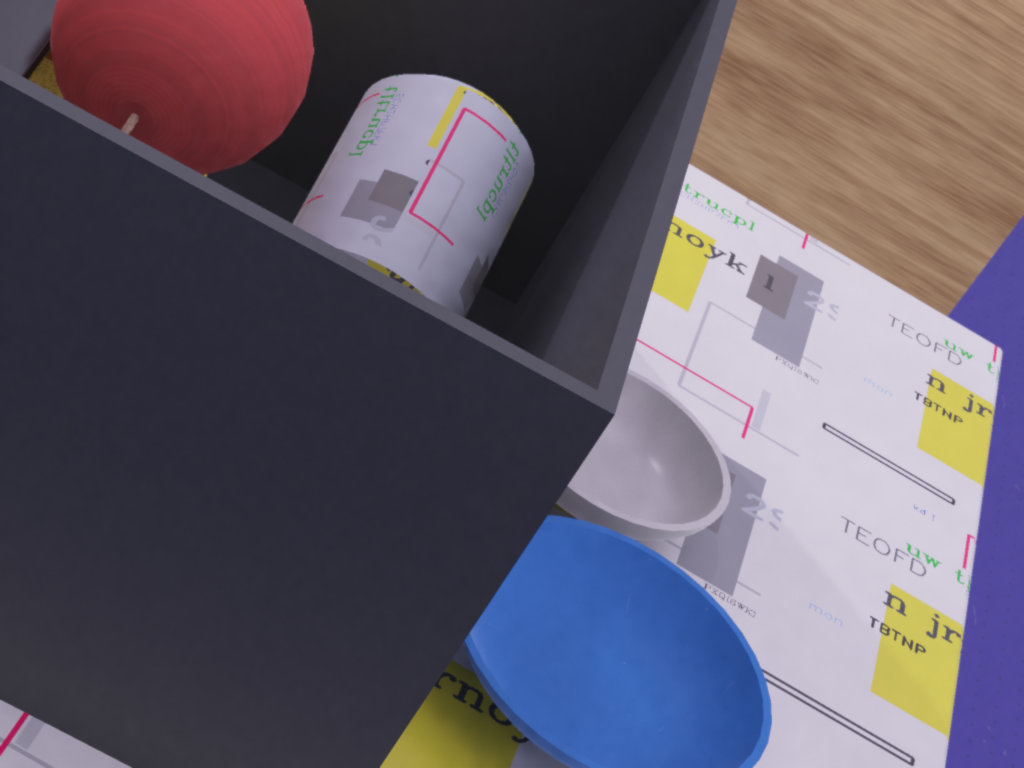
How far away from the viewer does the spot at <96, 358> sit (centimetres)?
Approximately 53.7 centimetres.

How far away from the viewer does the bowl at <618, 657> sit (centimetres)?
Approximately 72.6 centimetres.

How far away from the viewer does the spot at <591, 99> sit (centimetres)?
Approximately 80.3 centimetres.

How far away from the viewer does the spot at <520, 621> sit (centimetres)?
Approximately 71.6 centimetres.

